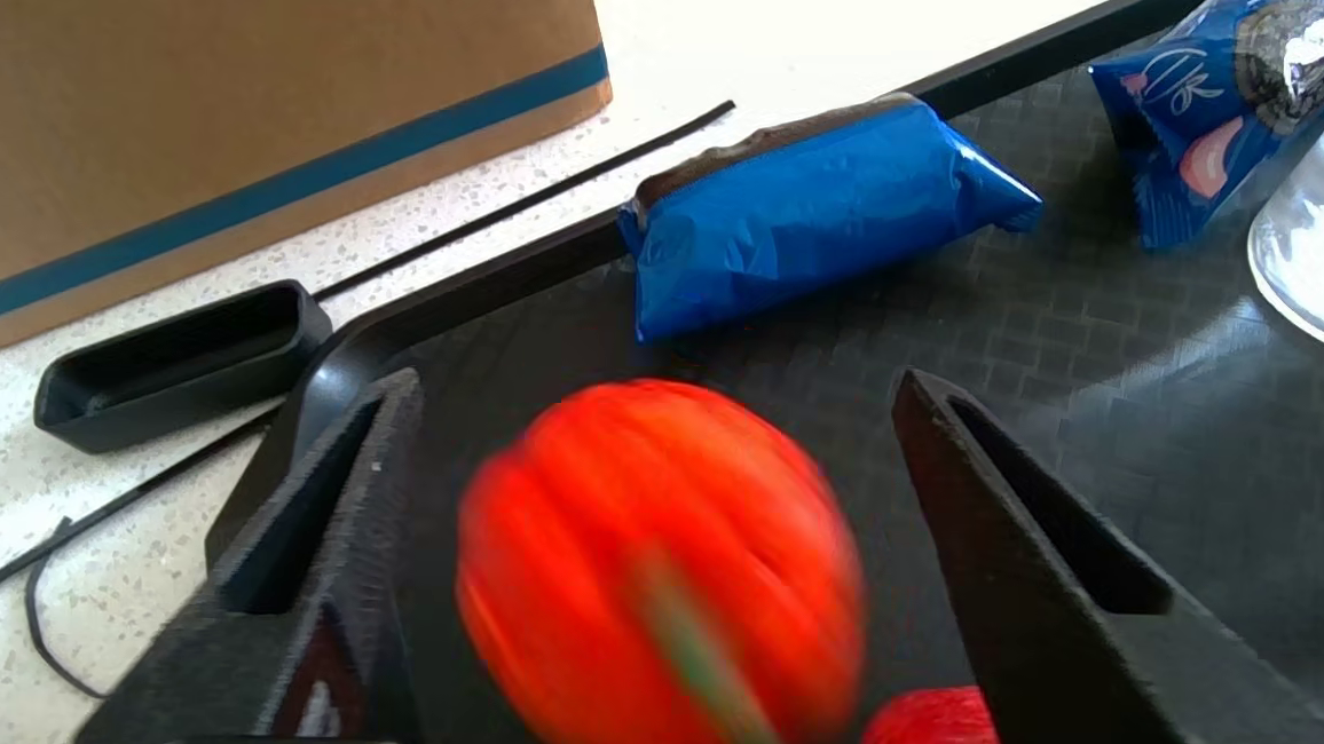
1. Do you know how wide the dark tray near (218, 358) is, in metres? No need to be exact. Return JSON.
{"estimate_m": 0.04}
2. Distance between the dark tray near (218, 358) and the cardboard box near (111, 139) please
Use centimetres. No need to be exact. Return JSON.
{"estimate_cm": 8}
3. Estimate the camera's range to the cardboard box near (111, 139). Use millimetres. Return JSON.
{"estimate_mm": 251}
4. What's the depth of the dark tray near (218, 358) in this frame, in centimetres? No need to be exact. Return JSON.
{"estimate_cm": 28}
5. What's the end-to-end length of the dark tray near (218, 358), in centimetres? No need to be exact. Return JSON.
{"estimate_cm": 10}
